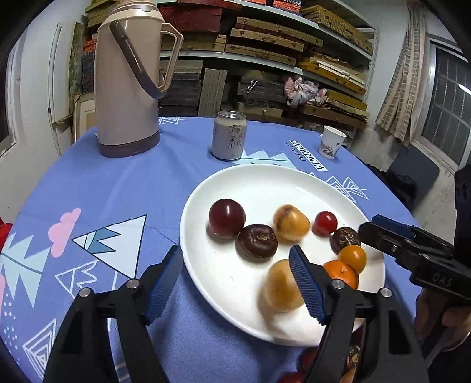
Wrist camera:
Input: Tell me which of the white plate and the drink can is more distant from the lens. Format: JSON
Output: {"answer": "drink can"}
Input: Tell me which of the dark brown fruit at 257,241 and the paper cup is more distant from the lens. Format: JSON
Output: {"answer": "paper cup"}
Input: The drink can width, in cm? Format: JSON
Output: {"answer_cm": 6.1}
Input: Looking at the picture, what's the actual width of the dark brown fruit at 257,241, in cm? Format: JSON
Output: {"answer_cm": 4.2}
